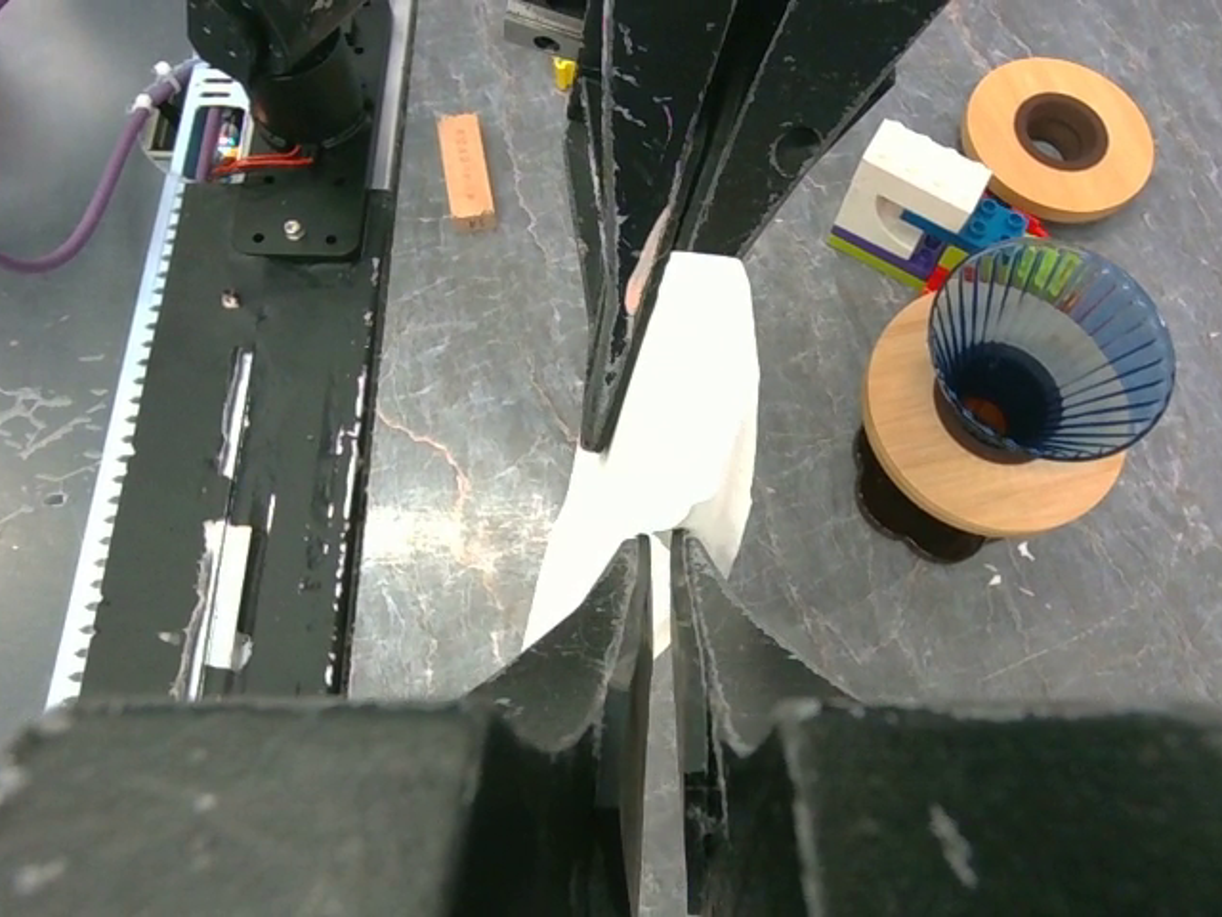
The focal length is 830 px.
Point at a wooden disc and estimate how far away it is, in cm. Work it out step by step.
Location: (1041, 100)
Endpoints: (970, 96), (1144, 184)
Size in the image = √((1144 - 970)² + (184 - 96)²) = 195 px
Actual size ≈ 12.0 cm
Distance from the camera = focal length × actual size / size in the image = 830 × 12.0 / 195 = 51.1 cm
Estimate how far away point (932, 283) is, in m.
0.48
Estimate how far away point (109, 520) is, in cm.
40.9
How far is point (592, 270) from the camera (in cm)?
19.3
